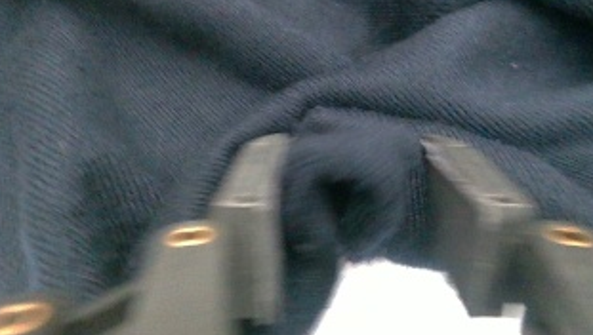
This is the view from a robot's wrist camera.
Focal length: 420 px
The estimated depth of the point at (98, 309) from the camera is 2.5 in.
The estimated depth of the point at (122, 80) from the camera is 4.2 in.
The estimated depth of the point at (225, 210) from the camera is 2.9 in.
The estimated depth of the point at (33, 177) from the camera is 3.9 in.
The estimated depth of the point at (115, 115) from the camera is 4.1 in.
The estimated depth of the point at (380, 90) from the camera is 3.9 in.
